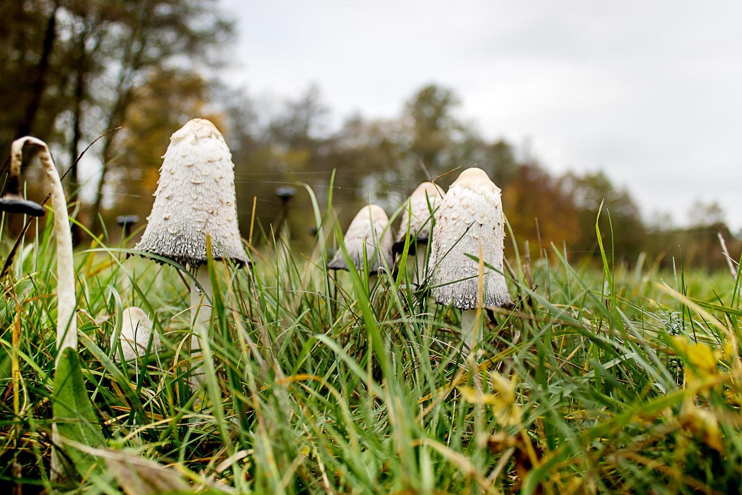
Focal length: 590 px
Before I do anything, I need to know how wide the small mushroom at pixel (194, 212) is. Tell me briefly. I'd estimate 0.06 m.
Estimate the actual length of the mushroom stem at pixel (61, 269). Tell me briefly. It measures roughly 0.16 m.
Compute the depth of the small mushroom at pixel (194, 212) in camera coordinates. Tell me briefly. About 0.39 m.
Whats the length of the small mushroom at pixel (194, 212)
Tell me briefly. Best guess, 0.18 m.
